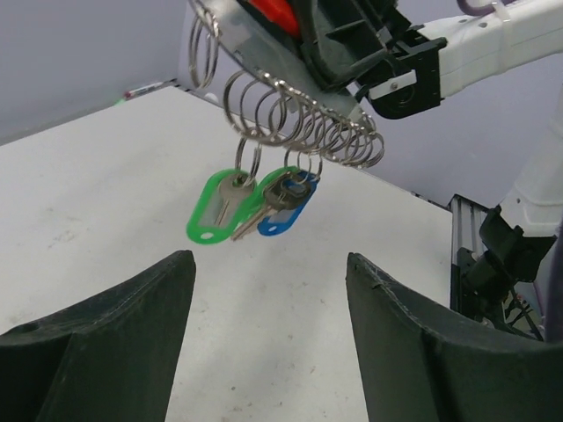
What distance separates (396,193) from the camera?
79.7 cm

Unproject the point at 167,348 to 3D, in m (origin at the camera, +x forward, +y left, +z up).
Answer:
(0.117, 0.035, -0.042)

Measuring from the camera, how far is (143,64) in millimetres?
842

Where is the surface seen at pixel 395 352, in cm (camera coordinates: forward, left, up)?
(8.2, -2.5, -3.1)

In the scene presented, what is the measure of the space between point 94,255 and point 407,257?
470 millimetres

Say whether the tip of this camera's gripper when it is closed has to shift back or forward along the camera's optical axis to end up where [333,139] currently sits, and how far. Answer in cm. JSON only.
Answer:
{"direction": "forward", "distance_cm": 2.3}

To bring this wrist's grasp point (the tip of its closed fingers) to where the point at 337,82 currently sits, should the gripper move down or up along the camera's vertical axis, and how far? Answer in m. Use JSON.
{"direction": "up", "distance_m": 0.080}

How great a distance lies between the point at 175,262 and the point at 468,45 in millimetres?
320

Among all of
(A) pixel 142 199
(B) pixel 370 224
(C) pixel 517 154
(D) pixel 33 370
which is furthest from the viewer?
(C) pixel 517 154

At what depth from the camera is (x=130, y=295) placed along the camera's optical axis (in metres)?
0.10

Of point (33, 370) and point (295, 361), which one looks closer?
point (33, 370)

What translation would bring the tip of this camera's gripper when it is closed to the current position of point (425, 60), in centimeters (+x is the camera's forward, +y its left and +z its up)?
(17.1, -12.6, 14.6)

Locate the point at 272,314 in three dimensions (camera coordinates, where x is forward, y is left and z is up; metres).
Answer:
(0.462, 0.011, -0.126)

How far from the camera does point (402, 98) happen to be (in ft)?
1.10

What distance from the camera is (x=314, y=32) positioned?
0.600 feet

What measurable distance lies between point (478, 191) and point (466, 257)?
23.1cm

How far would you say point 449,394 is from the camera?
56 millimetres

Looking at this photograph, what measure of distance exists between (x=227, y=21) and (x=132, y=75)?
80.6cm

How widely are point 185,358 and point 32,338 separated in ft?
1.17

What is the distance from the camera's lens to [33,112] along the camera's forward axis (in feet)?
2.11

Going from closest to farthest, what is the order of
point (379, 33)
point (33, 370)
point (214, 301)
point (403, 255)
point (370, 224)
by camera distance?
point (33, 370), point (379, 33), point (214, 301), point (403, 255), point (370, 224)

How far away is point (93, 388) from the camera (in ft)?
0.24

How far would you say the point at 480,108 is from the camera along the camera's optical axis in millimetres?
752

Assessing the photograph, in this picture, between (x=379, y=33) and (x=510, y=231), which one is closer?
(x=379, y=33)

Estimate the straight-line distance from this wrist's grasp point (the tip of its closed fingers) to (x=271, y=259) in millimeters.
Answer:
391

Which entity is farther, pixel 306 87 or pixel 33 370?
pixel 306 87

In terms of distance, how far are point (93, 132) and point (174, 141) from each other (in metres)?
0.14
